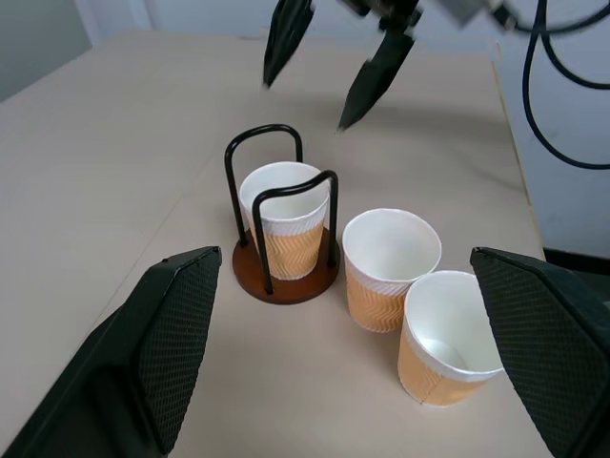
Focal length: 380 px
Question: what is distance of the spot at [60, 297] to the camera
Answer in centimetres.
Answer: 33.3 cm.

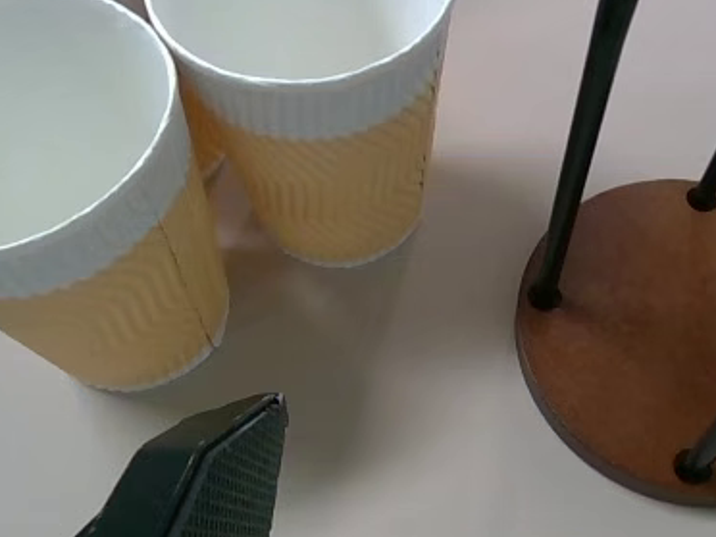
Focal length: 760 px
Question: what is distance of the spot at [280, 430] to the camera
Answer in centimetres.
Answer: 9.9 cm.

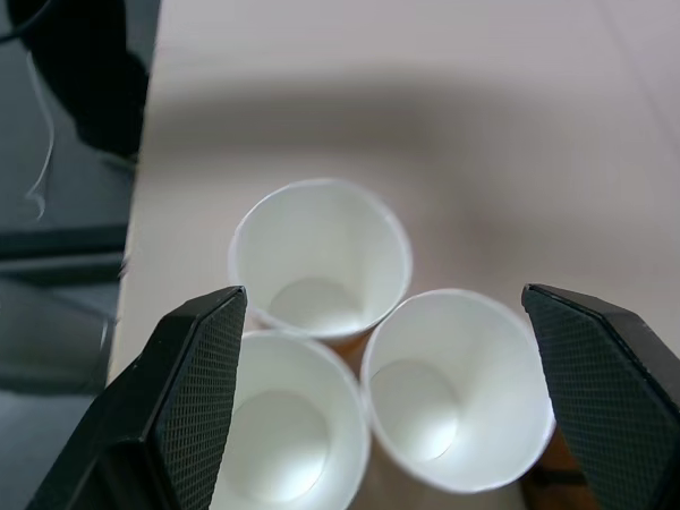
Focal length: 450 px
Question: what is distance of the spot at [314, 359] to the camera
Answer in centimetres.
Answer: 17.6 cm.

